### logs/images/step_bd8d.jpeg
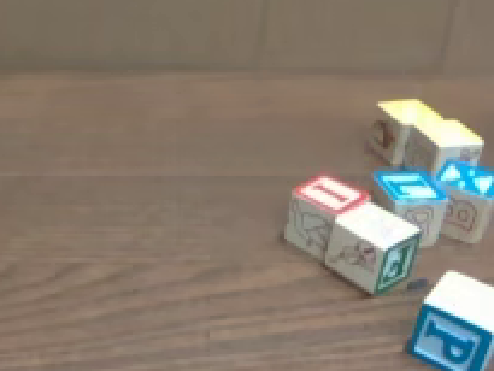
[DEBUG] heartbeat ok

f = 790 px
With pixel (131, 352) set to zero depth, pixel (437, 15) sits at thirty-one centimetres.
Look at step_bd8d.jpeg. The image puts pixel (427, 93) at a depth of sixty-three centimetres.
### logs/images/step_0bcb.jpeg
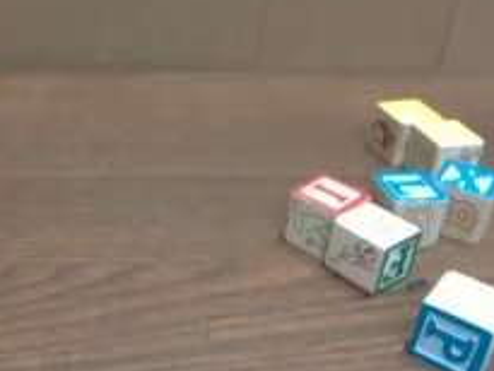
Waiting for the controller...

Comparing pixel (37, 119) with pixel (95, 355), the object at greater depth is pixel (37, 119).
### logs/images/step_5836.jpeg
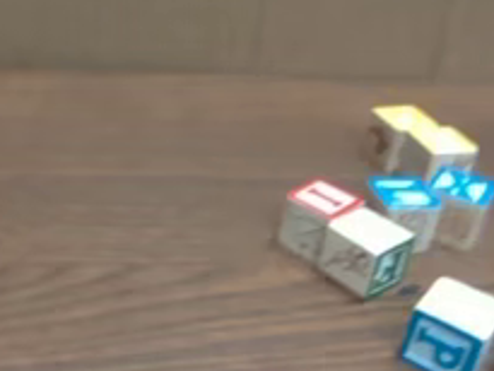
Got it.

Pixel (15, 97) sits fifty-five centimetres from the camera.
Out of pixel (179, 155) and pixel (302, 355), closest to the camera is pixel (302, 355).
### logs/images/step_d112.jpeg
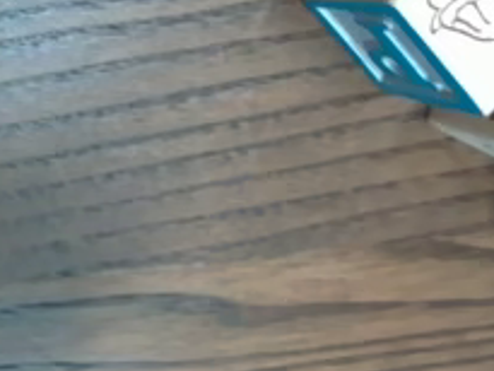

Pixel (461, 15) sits fourteen centimetres from the camera.
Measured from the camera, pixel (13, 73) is fourteen centimetres away.
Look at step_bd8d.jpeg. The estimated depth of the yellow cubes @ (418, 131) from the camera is fifty centimetres.
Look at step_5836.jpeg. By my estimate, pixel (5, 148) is forty-eight centimetres from the camera.
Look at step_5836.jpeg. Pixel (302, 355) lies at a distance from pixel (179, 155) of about eighteen centimetres.
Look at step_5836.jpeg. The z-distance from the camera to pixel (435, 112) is sixty-two centimetres.
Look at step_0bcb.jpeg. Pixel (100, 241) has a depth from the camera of forty-one centimetres.
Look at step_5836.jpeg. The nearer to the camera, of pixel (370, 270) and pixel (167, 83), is pixel (370, 270).
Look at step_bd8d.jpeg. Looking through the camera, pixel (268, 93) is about sixty centimetres away.
